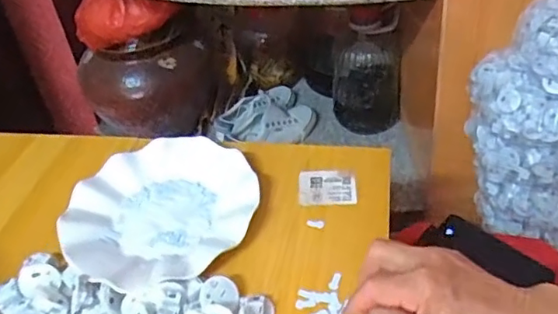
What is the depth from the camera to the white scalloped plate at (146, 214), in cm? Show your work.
Opposite edges: (60, 215), (254, 214)
True size across the view ≈ 19.1 cm
Size in the image = √((254 − 60)² + (215 − 214)²) = 194 px
Focal length ≈ 540 px
Depth = focal length × true size / size in the image = 540 × 19.1 / 194 = 53.2 cm
